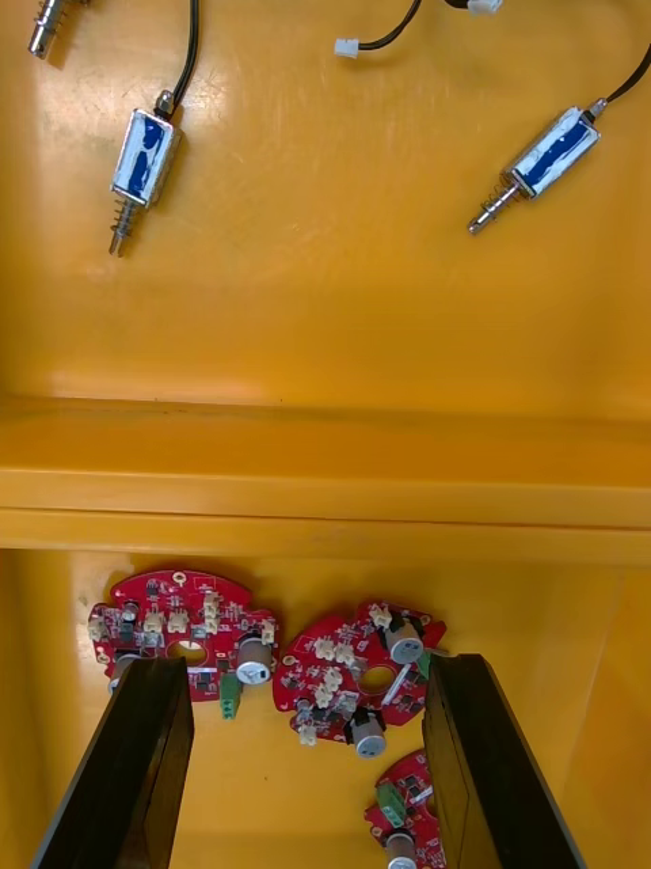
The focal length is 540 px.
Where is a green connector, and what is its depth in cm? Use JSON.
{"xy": [389, 797], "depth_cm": 29.3}
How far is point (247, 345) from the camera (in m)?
0.227
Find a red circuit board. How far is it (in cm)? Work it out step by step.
Pixel: (216, 617)
Edge pixels: (93, 606), (277, 659)
Apparent size = sqrt((277 - 93)**2 + (659 - 606)**2) = 191 px
Actual size ~ 9.2 cm
Depth = focal length * actual size / apparent size = 540 * 9.2 / 191 = 26.0 cm
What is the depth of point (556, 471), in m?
0.190
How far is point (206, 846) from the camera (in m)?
0.316
